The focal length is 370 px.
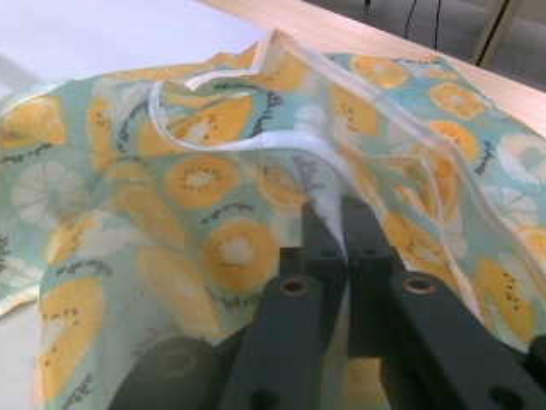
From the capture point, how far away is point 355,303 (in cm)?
7.9

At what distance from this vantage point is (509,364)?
5.0 cm

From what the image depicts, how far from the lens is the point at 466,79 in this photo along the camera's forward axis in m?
0.334

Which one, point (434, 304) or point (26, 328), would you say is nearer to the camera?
point (434, 304)

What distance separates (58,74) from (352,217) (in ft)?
1.068

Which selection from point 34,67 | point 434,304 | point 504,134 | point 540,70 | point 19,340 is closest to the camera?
point 434,304

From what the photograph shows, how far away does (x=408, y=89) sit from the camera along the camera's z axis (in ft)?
0.952

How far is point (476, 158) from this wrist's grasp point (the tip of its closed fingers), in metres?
0.180

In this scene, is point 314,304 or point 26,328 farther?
point 26,328

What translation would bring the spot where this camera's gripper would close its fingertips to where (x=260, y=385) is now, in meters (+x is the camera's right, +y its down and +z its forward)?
(-0.019, 0.016, -0.061)

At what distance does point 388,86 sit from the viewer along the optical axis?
0.292 meters

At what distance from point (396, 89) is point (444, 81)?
5.0 cm

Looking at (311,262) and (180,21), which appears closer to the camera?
(311,262)

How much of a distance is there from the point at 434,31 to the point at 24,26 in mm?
1587

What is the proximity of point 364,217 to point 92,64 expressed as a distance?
1.057 ft

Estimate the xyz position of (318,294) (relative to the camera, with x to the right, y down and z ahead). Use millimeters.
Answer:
(8, 17, 68)

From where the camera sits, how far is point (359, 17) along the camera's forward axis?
5.271 feet

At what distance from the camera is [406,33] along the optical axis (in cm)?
152.8

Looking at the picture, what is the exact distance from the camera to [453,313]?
0.202 ft

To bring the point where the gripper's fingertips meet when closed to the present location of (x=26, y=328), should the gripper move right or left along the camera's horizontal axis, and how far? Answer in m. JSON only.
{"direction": "left", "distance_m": 0.143}

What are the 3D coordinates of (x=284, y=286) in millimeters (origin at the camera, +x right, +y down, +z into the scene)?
(2, 16, 72)

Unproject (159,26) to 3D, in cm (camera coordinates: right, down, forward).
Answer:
(-10.8, -17.2, 36.3)

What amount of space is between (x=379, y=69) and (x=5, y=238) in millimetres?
284

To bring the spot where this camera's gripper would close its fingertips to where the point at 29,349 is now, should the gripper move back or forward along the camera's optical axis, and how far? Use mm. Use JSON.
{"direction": "forward", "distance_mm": 80}

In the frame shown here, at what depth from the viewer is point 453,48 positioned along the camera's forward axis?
1.444 m

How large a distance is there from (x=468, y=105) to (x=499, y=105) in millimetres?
60

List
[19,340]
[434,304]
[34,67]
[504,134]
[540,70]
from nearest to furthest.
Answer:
1. [434,304]
2. [19,340]
3. [504,134]
4. [34,67]
5. [540,70]
